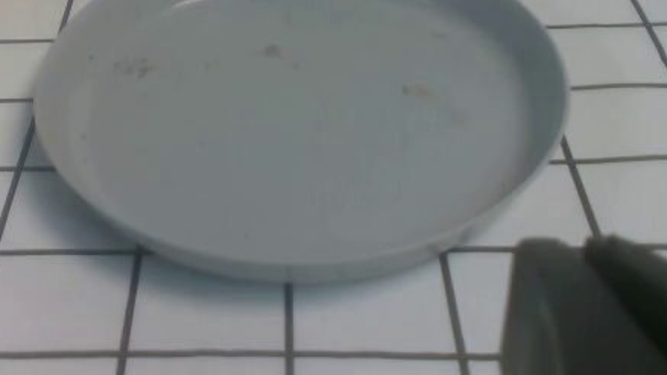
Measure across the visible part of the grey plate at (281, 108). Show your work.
Physical span ≈ 18.3 cm
Opposite edges: (35, 110), (565, 110)
Span in the image = 565 - 35 = 530 px
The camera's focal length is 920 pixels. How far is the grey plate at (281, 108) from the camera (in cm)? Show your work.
Distance from the camera = focal length × physical span / span in the image = 920 × 18.3 / 530 = 31.8 cm
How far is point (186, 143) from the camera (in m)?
0.33
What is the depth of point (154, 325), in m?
0.28
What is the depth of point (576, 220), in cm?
29.6
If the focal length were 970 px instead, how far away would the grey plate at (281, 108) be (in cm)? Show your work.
Distance from the camera = focal length × physical span / span in the image = 970 × 18.3 / 530 = 33.5 cm
